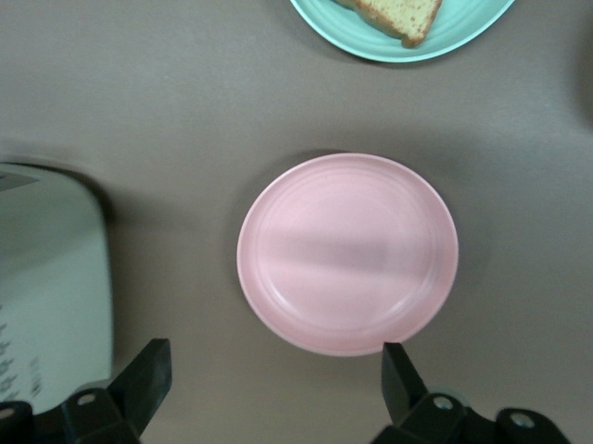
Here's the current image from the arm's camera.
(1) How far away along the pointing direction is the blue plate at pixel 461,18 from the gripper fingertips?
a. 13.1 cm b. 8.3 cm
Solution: a. 13.1 cm
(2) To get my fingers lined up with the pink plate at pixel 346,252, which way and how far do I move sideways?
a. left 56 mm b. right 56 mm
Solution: b. right 56 mm
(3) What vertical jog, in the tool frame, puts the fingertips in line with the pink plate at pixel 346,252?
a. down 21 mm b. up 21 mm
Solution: b. up 21 mm
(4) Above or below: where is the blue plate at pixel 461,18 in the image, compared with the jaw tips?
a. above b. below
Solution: a. above
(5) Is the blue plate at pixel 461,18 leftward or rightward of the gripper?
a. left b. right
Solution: b. right
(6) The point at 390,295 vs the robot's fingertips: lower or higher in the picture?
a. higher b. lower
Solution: a. higher
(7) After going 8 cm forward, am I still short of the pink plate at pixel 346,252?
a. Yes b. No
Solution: a. Yes
